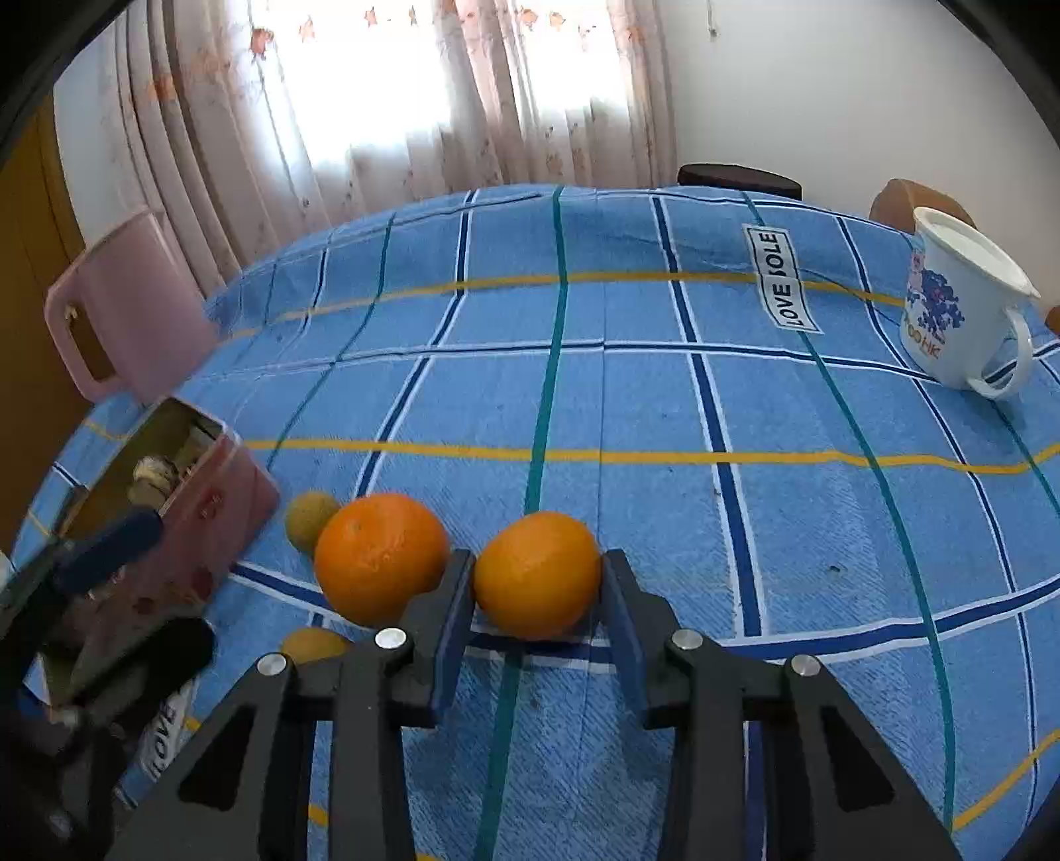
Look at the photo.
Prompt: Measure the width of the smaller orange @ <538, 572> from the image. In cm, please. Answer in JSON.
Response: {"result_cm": 3.8}

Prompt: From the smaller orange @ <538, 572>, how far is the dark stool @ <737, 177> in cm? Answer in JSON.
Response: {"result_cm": 197.9}

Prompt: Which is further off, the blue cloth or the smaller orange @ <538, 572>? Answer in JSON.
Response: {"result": "blue cloth"}

